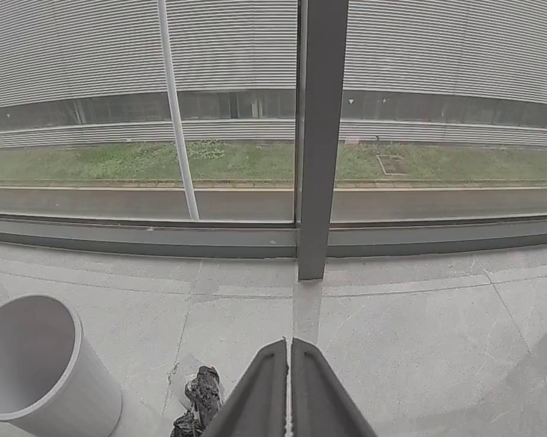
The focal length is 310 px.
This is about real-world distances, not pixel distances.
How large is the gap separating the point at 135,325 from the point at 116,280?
16.4 centimetres

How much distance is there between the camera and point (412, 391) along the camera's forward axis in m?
0.573

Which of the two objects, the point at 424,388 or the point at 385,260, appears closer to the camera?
the point at 424,388

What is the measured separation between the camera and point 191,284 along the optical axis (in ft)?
2.617

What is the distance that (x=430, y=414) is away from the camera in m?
0.532

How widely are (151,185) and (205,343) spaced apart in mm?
446

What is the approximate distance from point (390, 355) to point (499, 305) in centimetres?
35.4

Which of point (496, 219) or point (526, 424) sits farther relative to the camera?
point (496, 219)

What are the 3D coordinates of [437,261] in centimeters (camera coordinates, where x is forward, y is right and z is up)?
(85.1, 47.6, -13.6)

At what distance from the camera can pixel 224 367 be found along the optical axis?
0.627 metres

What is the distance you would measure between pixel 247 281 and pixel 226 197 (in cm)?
23.7

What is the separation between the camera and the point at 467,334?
26.00 inches

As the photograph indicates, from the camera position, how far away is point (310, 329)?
0.699 metres

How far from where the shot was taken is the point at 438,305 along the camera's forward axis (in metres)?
0.735

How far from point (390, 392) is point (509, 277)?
1.727ft

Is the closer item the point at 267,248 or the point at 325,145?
the point at 325,145

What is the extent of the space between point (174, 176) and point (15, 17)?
0.588m

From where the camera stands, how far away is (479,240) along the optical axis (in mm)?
848

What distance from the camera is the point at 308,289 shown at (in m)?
0.791

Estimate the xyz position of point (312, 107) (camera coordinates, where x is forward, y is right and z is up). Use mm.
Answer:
(525, 69, 194)

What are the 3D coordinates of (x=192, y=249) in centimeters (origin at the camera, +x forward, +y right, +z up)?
(85.7, -22.2, -8.9)
